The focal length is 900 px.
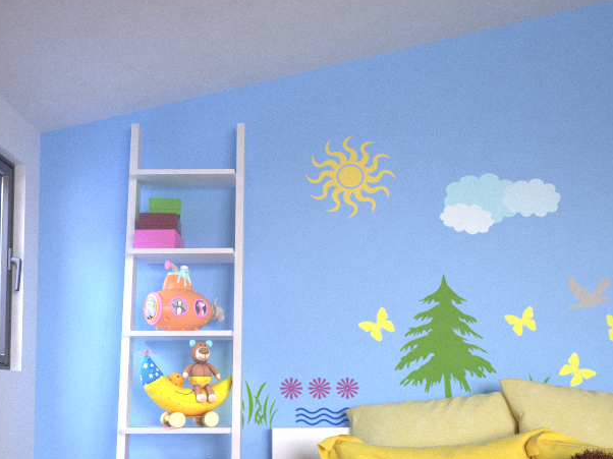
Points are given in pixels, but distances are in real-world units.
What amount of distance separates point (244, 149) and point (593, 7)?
1348 mm

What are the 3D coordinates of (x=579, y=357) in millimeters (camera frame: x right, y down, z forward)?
(944, 442, 3082)

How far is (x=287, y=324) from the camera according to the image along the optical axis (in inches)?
123

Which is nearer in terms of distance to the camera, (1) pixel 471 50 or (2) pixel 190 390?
(2) pixel 190 390

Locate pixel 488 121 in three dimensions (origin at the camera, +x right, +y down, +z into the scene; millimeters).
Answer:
(642, -378, 3235)

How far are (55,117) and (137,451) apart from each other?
117cm

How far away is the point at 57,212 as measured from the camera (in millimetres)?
3191

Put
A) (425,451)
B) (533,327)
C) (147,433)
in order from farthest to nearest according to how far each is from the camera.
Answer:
(533,327)
(147,433)
(425,451)

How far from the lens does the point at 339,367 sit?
308cm

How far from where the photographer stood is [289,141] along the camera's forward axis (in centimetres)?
323

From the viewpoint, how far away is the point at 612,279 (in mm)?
3130

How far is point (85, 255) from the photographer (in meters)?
3.16

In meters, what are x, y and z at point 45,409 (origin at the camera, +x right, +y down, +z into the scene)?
(-0.90, 0.62, 3.07)

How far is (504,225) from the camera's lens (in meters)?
3.17

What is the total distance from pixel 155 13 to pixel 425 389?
4.92ft

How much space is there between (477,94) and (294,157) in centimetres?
68

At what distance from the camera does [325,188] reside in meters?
3.20

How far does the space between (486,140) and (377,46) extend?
50cm

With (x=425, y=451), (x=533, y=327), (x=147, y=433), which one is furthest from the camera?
(x=533, y=327)

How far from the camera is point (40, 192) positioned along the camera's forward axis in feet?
10.5

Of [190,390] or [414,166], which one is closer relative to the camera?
[190,390]

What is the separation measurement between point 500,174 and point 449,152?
20 centimetres
